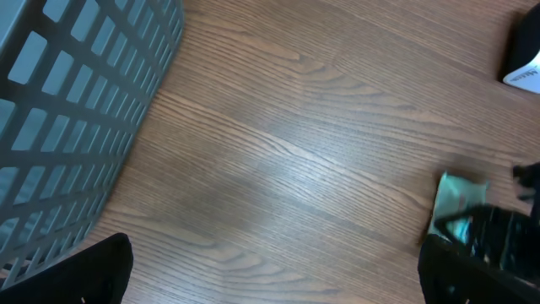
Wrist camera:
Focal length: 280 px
true distance the pack at [456, 198] to the point at [298, 91] (millimetres): 273
farther-by the pack at [456, 198] vs the point at [526, 259] (millimetres): 109
the point at [62, 176] depth from viewpoint (millimetres): 216
the point at [322, 209] camera distance (millimetres): 379
distance from camera to the point at [254, 154] (millimetres): 374
depth order the point at [121, 62] vs the point at [298, 91] - farther: point at [298, 91]
the point at [144, 125] range from camera (millimetres): 362
the point at [121, 62]–the point at [526, 259] distance (millimetres): 434
